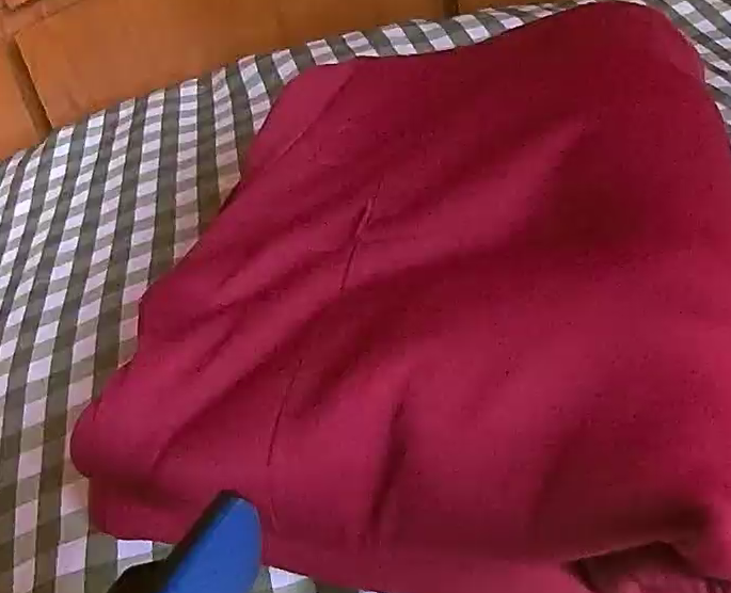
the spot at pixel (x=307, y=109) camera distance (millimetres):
259
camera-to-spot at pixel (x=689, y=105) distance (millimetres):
203
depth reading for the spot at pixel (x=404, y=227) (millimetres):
193
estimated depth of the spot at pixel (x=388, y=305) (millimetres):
172
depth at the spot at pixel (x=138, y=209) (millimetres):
378
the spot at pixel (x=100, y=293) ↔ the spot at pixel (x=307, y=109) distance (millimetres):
146
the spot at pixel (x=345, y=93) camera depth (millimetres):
260
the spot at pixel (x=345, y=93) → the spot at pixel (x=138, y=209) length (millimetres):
176
